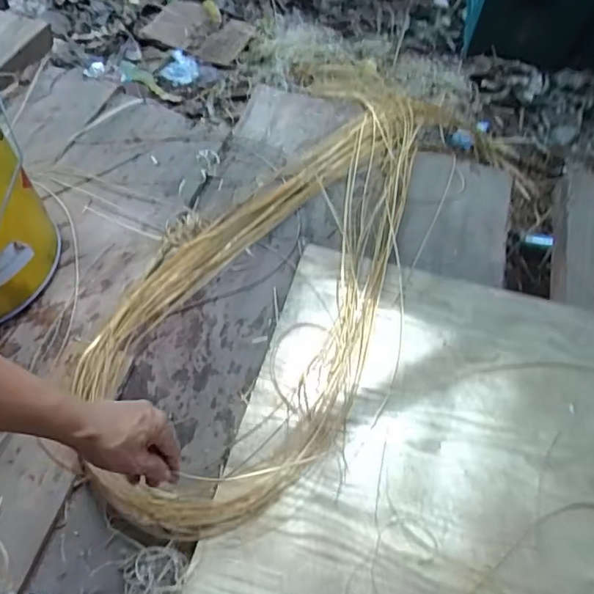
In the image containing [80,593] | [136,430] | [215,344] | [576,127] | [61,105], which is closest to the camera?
[136,430]

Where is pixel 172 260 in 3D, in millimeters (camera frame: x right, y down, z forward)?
(-197, -58, 846)

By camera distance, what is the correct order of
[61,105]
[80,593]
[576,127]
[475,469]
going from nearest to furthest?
[80,593] → [475,469] → [61,105] → [576,127]

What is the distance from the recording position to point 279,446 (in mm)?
690

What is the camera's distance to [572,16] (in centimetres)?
139.2

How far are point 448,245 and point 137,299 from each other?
1.695ft

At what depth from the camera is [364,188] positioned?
0.97 m

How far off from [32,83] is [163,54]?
1.677 feet

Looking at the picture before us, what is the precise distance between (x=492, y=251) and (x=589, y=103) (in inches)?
33.69

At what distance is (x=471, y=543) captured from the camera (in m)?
0.64

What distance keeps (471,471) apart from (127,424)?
17.53 inches

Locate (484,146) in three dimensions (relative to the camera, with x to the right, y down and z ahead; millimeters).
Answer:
(464, -373, 1321)

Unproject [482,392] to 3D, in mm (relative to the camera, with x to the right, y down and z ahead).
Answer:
(259, 134, 747)

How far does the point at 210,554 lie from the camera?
0.61 m

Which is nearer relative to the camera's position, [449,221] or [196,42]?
[449,221]

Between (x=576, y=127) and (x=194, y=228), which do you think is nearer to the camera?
(x=194, y=228)

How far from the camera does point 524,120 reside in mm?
1415

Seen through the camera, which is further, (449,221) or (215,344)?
(449,221)

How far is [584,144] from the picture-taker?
4.538ft

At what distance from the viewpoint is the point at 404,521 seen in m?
0.65

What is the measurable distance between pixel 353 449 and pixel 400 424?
7.3 cm

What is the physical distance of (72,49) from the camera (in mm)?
1485

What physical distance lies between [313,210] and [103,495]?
55.6cm
